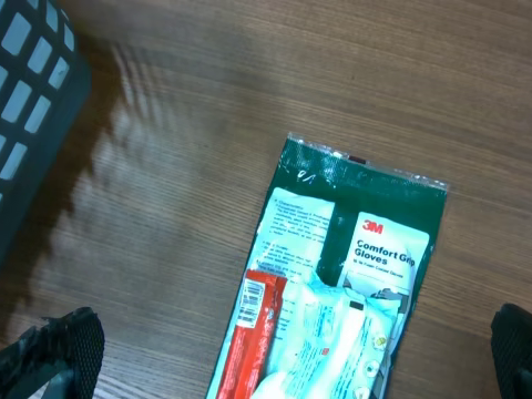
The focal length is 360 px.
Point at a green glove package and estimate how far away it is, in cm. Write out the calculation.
Pixel: (353, 212)
Edges: (248, 258), (412, 309)
Size in the image = sqrt((412 - 248)^2 + (309 - 258)^2) = 172 px
True size ≈ 13.6 cm
Distance from the camera = focal length * true size / size in the image = 360 * 13.6 / 172 = 28.5 cm
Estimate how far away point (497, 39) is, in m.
0.333
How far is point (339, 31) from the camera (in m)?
0.330
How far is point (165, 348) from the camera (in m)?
0.277
